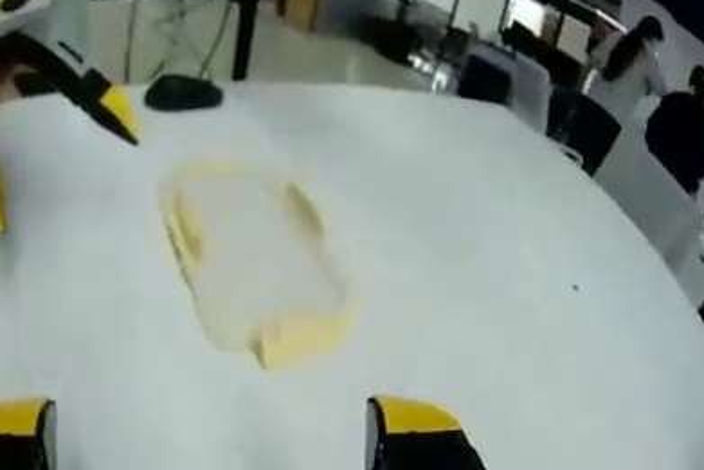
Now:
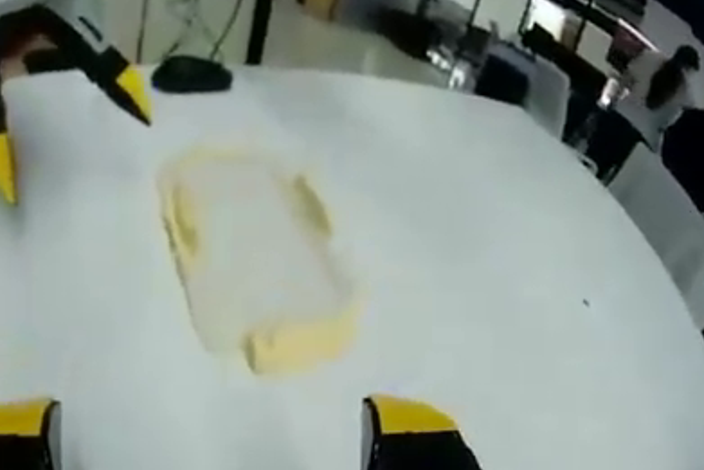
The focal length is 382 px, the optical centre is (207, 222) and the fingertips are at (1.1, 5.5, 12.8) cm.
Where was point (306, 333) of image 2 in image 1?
[307, 331]
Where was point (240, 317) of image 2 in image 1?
[245, 318]
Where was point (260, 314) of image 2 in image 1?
[263, 314]
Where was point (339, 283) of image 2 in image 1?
[335, 283]
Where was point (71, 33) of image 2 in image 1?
[51, 57]
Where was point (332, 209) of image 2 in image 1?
[324, 213]
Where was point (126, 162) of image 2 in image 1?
[118, 181]
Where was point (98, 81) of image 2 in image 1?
[81, 104]
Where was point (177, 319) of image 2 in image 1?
[184, 321]
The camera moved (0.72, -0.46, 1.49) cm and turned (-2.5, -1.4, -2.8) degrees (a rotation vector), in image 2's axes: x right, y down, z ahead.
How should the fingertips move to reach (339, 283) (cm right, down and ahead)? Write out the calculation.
Match in image 1: (335, 283)
Lens distortion: small
Corrected for the turn = (335, 283) rotated by (2.5, 1.4, 2.8) degrees = (342, 273)
Parallax in y = 273 - 283 = -10 px
Pixels from centre = 273 - 222 = 51 px
Depth = (focal length * move down - pixels from centre * move ahead) / parallax = (382 * (-0.46) - 51 * 1.49) / (-10) = (-175.72 - 75.99) / (-10) = -251.71 / (-10) = 25.2 cm
Right of the camera: about 9.1 cm
Down from the camera: about 4.3 cm
From the fingertips = (right, down, depth) - fingertips = (9.1, 4.3, 25.2) - (1.1, 5.5, 12.8) = (8.0, -1.2, 12.4) cm
Between the fingers? no
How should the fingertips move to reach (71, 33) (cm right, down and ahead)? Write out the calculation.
Match in image 1: (51, 57)
Lens distortion: too large to triangulate
Depth by eye: about 24.0 cm
Right of the camera: about -9.9 cm
Down from the camera: about -13.7 cm
From the fingertips = (right, down, depth) - fingertips = (-9.9, -13.7, 24.0) - (1.1, 5.5, 12.8) = (-11.0, -19.2, 11.2) cm
Between the fingers? no
